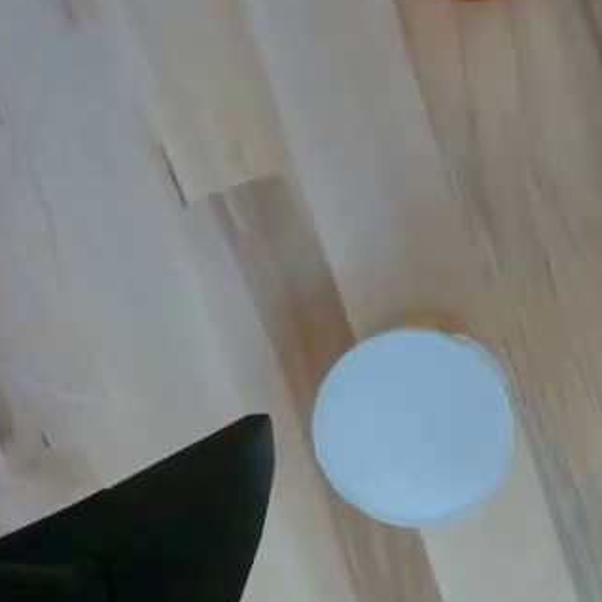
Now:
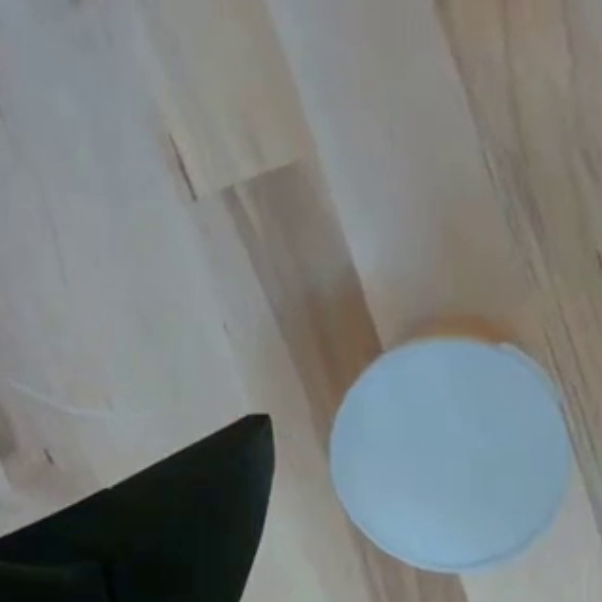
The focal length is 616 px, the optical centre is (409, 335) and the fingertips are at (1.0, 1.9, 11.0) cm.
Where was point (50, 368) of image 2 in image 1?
[44, 358]
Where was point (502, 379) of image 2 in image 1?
[457, 365]
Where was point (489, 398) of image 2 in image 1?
[447, 378]
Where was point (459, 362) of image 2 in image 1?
[420, 350]
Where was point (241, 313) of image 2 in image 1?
[226, 308]
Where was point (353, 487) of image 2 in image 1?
[332, 455]
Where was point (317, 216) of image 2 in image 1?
[296, 221]
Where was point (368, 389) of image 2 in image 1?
[343, 374]
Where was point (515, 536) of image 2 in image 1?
[469, 496]
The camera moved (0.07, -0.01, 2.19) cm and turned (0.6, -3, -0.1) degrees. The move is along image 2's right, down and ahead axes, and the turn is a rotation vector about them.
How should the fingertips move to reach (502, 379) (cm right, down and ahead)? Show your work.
In image 1: (457, 365)
Lens distortion: small
Corrected for the turn = (457, 365) rotated by (-0.6, 3, 0.1) degrees = (490, 372)
Shift in x = 490 - 502 = -12 px
Pixels from centre = 490 - 409 = 81 px
Depth = (focal length * move right - pixels from centre * move ahead) / shift = (616 * 0.07 - 81 * 2.19) / (-12) = (43.12 - 177.39) / (-12) = -134.27 / (-12) = 11.2 cm
Right of the camera = (x - centre x) * depth / focal length = (502 - 409) * 11.2 / 616 = 1.7 cm
Down from the camera = (y - centre y) * depth / focal length = (379 - 335) * 11.2 / 616 = 0.8 cm
Offset = (right, down, depth) - fingertips = (1.7, 0.8, 11.2) - (1.0, 1.9, 11.0) = (0.7, -1.1, 0.2) cm
Would the fingertips close on that exact spot? maybe
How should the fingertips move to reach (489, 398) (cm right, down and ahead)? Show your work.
In image 1: (447, 378)
Lens distortion: small, but the point shifts too little to triangulate reliably
Estimated depth ~ 11.0 cm
Right of the camera = (x - centre x) * depth / focal length = (489 - 409) * 11.0 / 616 = 1.4 cm
Down from the camera = (y - centre y) * depth / focal length = (398 - 335) * 11.0 / 616 = 1.1 cm
Offset = (right, down, depth) - fingertips = (1.4, 1.1, 11.0) - (1.0, 1.9, 11.0) = (0.4, -0.8, 0.0) cm
Would the fingertips close on that exact spot? yes
